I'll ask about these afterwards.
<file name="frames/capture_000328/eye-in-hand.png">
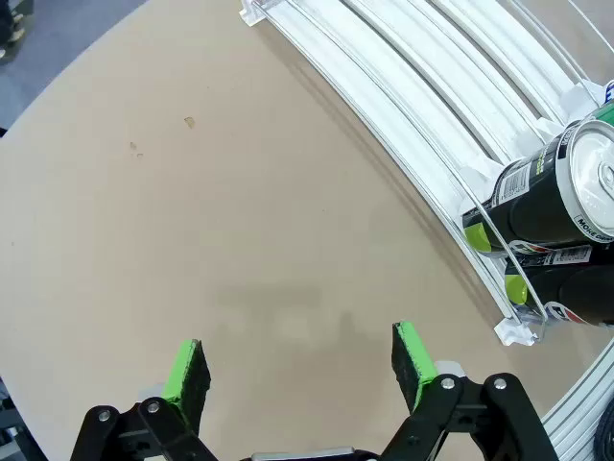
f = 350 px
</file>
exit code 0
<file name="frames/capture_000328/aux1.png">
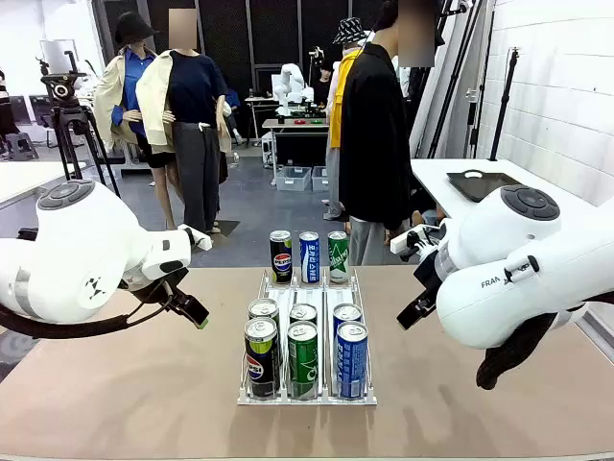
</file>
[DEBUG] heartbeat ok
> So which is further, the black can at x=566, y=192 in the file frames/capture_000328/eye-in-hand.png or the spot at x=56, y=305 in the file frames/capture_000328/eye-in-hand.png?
The spot at x=56, y=305 in the file frames/capture_000328/eye-in-hand.png is further.
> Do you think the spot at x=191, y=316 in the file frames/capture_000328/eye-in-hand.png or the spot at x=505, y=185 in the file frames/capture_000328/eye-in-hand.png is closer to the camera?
The spot at x=505, y=185 in the file frames/capture_000328/eye-in-hand.png.
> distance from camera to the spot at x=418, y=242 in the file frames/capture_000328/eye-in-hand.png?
Estimated at 25.7 cm.
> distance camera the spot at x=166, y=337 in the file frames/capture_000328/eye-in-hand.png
About 26.4 cm from the camera.
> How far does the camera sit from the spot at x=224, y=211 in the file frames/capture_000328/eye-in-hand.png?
That's 27.0 cm.
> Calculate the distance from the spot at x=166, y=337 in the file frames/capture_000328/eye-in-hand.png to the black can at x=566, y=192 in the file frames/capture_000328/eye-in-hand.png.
I'd say 28.7 cm.
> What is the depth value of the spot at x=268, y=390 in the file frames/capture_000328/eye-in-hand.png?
It's 25.4 cm away.
